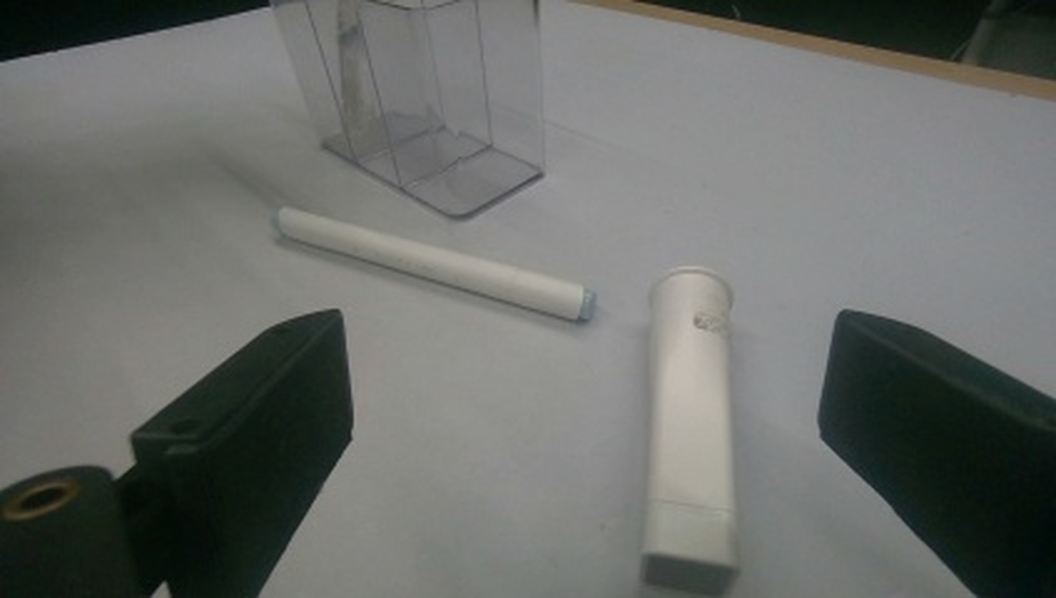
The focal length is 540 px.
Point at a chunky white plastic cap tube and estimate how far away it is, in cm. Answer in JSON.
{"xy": [691, 526], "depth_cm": 11.4}
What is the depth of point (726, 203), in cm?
24.1
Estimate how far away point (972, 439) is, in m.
0.066
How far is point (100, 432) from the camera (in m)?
0.165
